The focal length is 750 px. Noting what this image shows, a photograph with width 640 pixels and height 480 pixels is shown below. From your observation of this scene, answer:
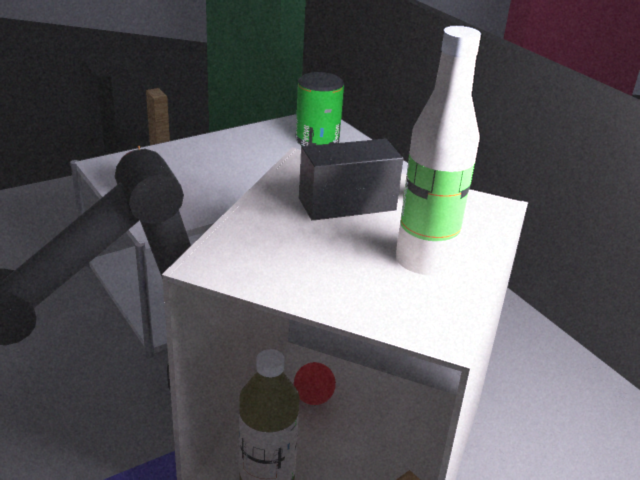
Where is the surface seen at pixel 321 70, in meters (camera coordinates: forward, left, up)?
(1.625, -0.003, 0.367)

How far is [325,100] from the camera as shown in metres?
1.19

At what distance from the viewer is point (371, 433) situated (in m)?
0.98

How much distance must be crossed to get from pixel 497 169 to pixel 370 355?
0.38 metres

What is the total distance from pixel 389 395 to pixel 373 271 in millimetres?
360

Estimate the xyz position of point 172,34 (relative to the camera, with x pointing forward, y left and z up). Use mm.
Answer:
(4193, 823, 1147)

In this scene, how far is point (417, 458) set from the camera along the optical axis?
0.95m

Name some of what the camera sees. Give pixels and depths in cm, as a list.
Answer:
- can (319, 108): 119.5 cm
- box (349, 178): 78.8 cm

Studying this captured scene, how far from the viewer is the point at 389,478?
920mm

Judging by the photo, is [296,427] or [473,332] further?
[296,427]

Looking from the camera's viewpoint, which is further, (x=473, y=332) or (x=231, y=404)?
(x=231, y=404)

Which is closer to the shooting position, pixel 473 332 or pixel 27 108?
pixel 473 332

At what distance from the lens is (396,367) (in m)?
1.10

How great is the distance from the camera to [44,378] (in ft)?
3.41

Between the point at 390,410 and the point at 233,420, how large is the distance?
0.21 m

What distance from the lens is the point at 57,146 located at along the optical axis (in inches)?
119.70

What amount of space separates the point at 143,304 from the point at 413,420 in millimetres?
398

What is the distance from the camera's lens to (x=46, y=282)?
0.84 m
